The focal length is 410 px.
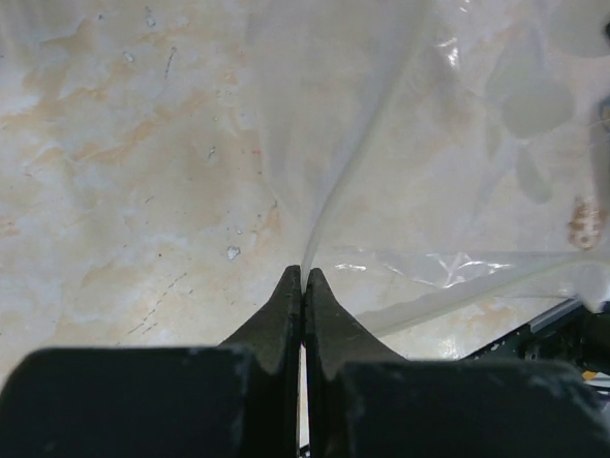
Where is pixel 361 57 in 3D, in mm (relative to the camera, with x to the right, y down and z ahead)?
(39, -120, 281)

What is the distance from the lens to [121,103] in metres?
0.225

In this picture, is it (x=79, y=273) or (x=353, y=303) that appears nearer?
(x=79, y=273)

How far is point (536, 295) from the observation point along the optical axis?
39.4 centimetres

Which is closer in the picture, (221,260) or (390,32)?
(221,260)

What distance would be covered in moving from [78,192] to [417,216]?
237 millimetres

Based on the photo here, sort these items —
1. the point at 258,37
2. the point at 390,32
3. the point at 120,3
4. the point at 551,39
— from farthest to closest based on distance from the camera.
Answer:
the point at 551,39
the point at 390,32
the point at 258,37
the point at 120,3

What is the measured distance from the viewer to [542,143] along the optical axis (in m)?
0.369

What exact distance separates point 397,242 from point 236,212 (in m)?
0.131

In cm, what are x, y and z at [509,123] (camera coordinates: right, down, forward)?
(17.7, -9.1, 34.8)

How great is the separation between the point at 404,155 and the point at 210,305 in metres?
0.179

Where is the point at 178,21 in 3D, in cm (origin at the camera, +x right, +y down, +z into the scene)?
(-7.3, -12.0, 23.1)

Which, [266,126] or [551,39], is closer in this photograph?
[266,126]

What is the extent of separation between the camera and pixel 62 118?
0.214m

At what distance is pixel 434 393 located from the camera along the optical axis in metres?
0.032

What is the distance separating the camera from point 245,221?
26.4cm

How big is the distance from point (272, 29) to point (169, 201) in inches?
4.96

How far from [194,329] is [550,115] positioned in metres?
0.358

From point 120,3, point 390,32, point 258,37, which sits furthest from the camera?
point 390,32

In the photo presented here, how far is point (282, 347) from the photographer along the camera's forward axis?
0.260 feet

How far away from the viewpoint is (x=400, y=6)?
28.9 centimetres

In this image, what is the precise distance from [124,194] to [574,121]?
400 millimetres

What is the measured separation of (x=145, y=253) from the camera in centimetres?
24.1
